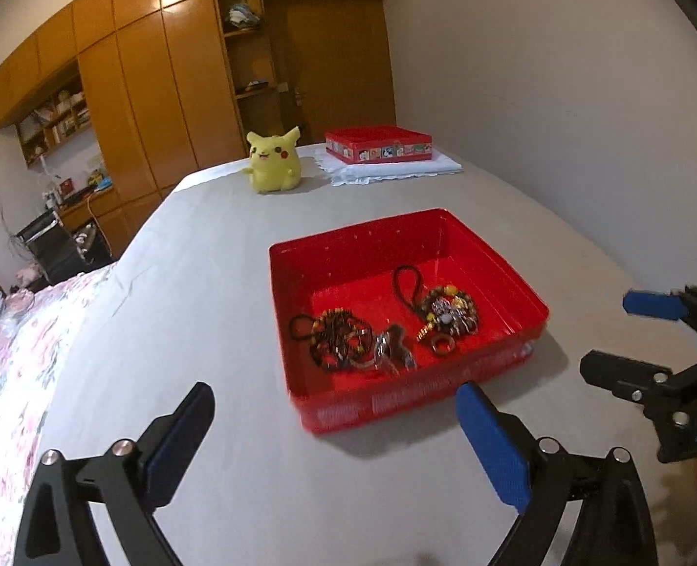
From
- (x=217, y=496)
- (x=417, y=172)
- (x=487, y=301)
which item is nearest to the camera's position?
(x=217, y=496)

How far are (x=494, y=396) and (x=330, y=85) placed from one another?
8.969ft

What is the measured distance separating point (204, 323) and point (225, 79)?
1.956m

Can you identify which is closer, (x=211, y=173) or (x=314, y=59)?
(x=211, y=173)

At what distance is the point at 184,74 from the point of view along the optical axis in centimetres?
143.0

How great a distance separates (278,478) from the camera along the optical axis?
0.208m

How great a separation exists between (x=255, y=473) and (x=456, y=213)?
1.736 ft

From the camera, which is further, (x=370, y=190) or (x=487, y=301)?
(x=370, y=190)

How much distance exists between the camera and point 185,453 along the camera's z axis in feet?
0.247

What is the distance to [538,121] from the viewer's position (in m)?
0.937

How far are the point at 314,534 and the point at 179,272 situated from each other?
1.498ft

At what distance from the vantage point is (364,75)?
222.8 cm

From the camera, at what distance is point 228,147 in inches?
72.91

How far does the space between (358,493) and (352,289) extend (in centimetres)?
25.2

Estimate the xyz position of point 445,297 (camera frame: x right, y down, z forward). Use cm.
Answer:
(12.0, 1.8, 35.9)

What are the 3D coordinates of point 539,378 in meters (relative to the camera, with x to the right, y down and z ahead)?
(0.200, 0.095, 0.254)

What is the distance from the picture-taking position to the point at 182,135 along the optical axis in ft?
5.542

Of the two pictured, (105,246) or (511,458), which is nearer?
(511,458)

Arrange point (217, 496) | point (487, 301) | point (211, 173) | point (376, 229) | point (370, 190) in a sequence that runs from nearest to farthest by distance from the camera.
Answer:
point (217, 496), point (487, 301), point (376, 229), point (370, 190), point (211, 173)

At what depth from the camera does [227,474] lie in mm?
209

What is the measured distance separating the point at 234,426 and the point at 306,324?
0.148 m

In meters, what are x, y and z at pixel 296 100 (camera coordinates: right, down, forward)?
(-0.436, -1.605, 2.257)

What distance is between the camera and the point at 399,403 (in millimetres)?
236
